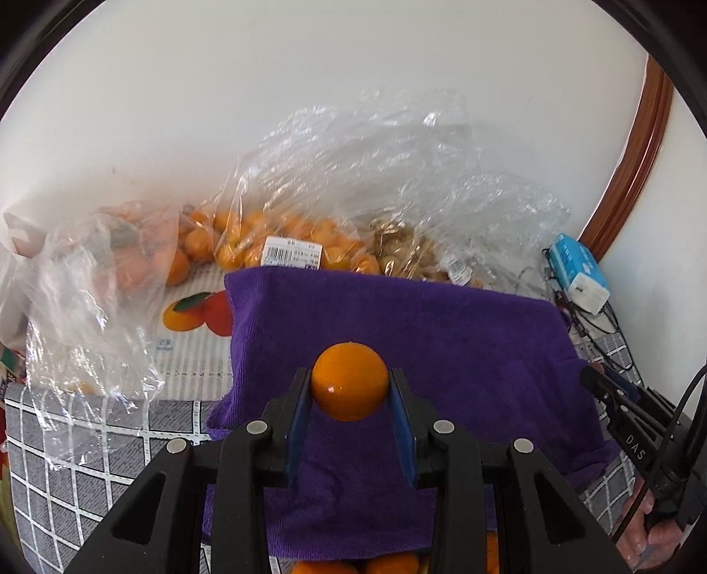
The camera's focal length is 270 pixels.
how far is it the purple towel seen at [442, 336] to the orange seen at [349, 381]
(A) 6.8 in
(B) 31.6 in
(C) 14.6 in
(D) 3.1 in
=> A
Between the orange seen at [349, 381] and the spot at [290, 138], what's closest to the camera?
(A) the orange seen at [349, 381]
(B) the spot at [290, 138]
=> A
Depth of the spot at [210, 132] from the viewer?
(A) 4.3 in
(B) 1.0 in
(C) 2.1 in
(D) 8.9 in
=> D
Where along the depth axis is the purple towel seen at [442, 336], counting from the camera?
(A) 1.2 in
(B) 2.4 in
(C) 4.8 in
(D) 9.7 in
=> D
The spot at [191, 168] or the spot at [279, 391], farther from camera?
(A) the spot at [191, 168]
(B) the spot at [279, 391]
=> A
